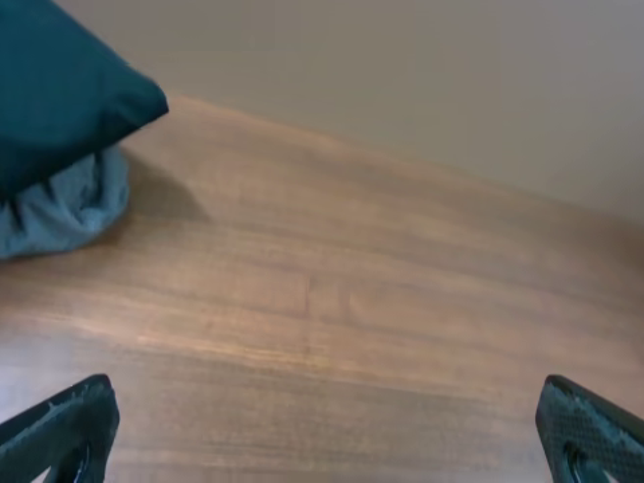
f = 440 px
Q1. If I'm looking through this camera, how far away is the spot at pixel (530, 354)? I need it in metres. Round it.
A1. 0.40 metres

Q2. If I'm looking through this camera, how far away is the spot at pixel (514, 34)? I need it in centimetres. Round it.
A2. 51 centimetres

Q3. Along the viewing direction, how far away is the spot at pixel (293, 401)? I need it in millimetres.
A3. 296 millimetres

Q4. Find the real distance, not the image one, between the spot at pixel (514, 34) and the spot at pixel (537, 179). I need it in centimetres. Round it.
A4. 23 centimetres

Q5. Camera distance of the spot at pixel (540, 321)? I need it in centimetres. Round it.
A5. 45 centimetres

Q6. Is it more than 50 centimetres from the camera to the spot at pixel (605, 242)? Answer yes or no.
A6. yes

